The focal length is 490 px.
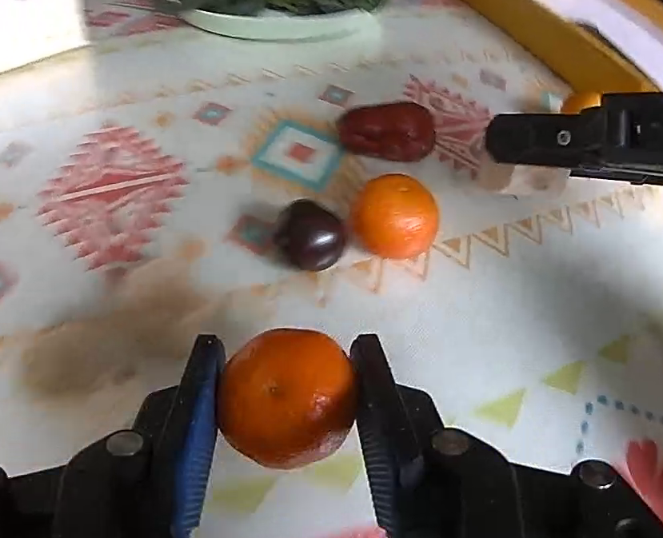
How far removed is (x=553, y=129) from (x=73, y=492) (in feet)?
0.538

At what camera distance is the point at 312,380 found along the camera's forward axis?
4.12 inches

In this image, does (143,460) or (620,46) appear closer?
(143,460)

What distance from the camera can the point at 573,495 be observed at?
0.069 meters

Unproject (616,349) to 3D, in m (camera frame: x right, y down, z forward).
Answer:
(0.120, 0.036, 0.180)

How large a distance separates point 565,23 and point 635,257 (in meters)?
0.182

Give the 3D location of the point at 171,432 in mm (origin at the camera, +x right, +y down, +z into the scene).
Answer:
(-28, 30, 82)

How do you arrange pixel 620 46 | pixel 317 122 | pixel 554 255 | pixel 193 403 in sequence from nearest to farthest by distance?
pixel 193 403 → pixel 554 255 → pixel 317 122 → pixel 620 46

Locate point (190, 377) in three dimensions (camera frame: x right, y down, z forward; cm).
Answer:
(-3.0, 2.4, 10.0)

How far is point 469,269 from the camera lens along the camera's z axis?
200mm

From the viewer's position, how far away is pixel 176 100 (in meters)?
0.256

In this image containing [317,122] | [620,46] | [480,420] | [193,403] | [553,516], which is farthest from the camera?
[620,46]

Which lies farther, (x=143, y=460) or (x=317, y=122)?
(x=317, y=122)

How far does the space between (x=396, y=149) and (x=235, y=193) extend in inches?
2.99

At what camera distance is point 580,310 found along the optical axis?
19.1 cm

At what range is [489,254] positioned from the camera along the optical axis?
0.674 ft

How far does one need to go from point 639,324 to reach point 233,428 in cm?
18.0

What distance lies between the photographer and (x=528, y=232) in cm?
21.7

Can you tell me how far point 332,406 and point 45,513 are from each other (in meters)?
0.062

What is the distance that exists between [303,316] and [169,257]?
0.060 meters

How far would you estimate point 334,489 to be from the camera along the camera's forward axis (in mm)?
142

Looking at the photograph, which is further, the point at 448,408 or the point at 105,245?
the point at 105,245

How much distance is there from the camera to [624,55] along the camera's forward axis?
0.335 m
